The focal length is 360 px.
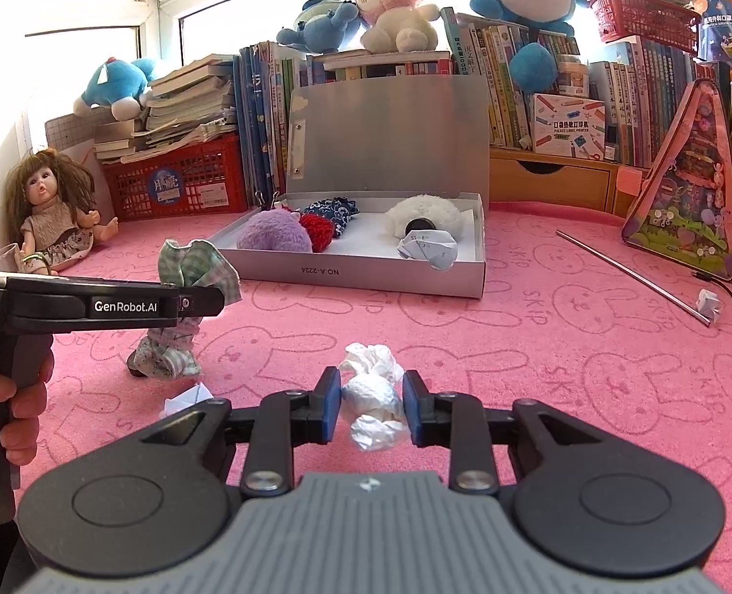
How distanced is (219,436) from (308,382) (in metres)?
0.16

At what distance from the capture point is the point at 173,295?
0.498ft

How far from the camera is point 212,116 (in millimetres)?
506

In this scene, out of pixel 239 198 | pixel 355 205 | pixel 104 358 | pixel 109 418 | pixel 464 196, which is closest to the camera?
pixel 109 418

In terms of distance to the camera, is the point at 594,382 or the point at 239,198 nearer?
the point at 594,382

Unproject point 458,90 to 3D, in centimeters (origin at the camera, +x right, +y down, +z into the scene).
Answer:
(13.5, -30.2, 45.4)

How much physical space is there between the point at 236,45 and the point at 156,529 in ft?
3.12

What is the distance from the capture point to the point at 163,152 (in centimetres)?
49.1

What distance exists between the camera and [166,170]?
1.983 ft

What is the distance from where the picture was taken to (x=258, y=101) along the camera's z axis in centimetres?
52.2

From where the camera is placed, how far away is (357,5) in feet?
1.71

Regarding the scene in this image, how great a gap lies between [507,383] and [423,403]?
13.8 cm

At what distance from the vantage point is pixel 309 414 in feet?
0.32

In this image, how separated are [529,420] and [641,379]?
199 millimetres

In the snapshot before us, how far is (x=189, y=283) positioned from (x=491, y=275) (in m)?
0.27

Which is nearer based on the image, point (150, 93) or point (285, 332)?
point (285, 332)

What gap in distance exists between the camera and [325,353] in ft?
0.84

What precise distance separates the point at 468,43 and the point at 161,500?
64.1cm

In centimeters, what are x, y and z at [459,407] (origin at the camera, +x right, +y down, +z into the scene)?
(2.4, 2.9, 9.0)

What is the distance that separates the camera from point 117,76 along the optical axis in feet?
1.58

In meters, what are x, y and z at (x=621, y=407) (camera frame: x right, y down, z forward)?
(0.163, 0.072, 0.182)

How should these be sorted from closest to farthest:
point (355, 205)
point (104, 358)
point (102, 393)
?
1. point (102, 393)
2. point (104, 358)
3. point (355, 205)
